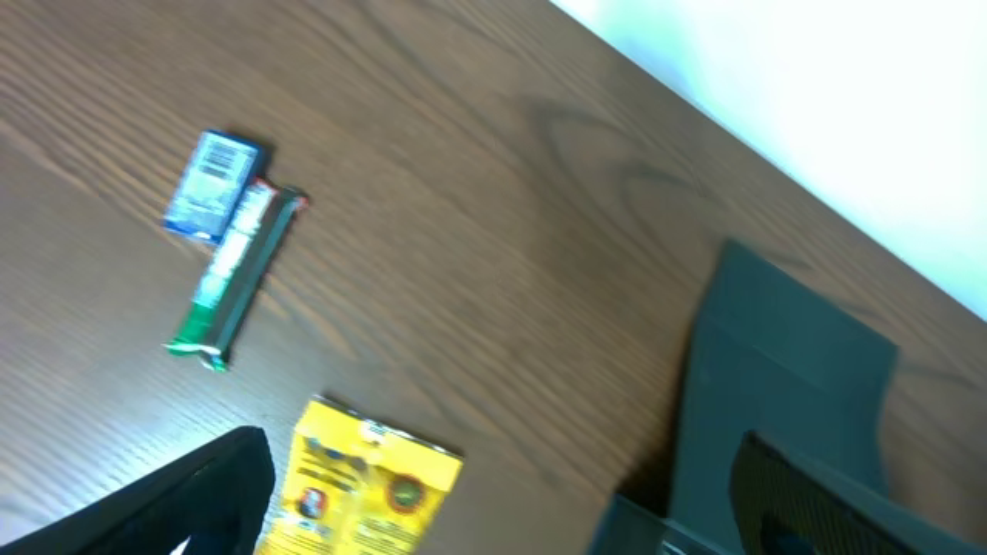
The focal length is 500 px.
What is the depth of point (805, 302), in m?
0.455
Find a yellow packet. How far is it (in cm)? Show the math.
Location: (372, 477)
Edges: (287, 474), (424, 529)
Size in pixels = sqrt((424 - 287)^2 + (529 - 474)^2) = 148 px
Actual size: about 10.0 cm
Distance = focal length * actual size / size in pixels = 500 * 10.0 / 148 = 33.8 cm
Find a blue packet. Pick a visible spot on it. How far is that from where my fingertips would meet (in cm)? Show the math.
Where the fingertips would meet: pixel (493, 455), depth: about 9.5 cm
Blue packet: pixel (227, 156), depth: about 35.1 cm
Ahead = object depth - fingertip depth = 35.1 - 9.5 = 25.6 cm
Right of the fingertips: about -19.0 cm
Down from the fingertips: about -12.0 cm
Distance = sqrt(ahead^2 + right^2 + down^2) = sqrt(25.6^2 + (-19.0)^2 + (-12.0)^2) = 34.1 cm
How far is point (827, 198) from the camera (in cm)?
48.2
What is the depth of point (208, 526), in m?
0.079
